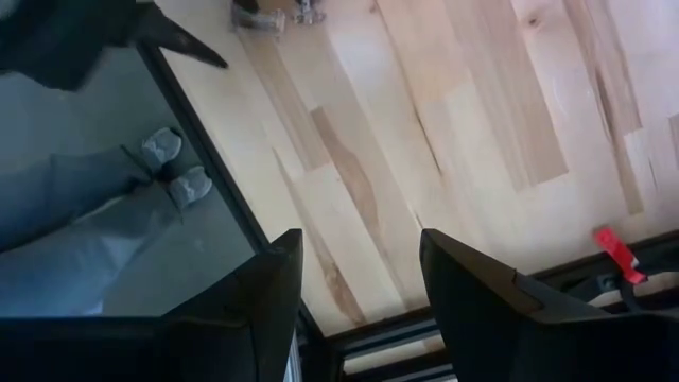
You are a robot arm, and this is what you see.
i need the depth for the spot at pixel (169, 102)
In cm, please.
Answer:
32.0 centimeters.
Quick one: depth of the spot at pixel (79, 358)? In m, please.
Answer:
0.033 meters.
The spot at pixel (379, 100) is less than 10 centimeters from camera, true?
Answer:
no
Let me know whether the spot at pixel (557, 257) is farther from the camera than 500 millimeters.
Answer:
no
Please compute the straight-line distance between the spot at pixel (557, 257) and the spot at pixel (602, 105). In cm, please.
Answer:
My estimate is 13.3 centimeters.
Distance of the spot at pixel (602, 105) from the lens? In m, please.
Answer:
Close to 0.264 meters.
